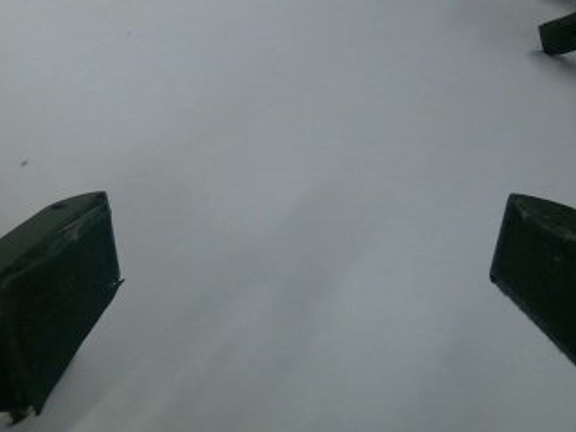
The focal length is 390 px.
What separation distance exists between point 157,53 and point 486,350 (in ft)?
0.842

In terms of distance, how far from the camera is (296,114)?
0.241m

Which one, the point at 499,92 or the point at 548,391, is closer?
the point at 548,391

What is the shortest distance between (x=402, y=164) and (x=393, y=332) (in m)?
0.098

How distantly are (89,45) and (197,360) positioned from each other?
0.214 metres

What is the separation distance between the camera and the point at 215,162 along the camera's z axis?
219 mm

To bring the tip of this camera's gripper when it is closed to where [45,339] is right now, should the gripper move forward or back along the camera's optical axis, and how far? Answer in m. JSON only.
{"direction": "back", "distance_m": 0.046}

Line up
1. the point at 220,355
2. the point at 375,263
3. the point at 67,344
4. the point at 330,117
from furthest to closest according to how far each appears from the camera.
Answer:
the point at 330,117 > the point at 375,263 > the point at 220,355 > the point at 67,344

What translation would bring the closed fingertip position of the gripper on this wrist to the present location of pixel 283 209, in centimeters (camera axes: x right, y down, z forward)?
(-1.0, -0.5, 9.7)

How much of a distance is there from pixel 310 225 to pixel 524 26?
0.248 m

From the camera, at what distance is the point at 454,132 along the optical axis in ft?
0.805

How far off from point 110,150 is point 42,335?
171 millimetres

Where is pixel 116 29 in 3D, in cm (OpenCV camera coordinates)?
(-11.7, -12.7, 26.2)

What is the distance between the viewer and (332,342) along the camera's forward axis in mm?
179

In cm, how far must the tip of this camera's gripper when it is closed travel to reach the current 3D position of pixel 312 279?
8.6

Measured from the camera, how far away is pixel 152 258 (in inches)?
7.45

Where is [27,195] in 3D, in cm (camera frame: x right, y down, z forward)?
(-13.4, -1.1, 19.7)

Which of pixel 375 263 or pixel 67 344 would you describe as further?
pixel 375 263

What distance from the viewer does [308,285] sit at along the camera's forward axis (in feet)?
0.625

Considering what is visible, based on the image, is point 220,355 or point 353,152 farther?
point 353,152

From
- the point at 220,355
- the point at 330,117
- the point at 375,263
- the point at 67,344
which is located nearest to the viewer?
the point at 67,344

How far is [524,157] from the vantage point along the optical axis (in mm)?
241

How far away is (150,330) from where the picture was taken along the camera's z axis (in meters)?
0.173

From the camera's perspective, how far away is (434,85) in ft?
0.865

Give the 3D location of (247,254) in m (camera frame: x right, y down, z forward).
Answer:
(-0.020, 0.019, 0.195)

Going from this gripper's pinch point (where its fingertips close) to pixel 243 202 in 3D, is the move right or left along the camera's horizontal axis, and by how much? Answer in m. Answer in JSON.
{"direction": "left", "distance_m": 0.031}
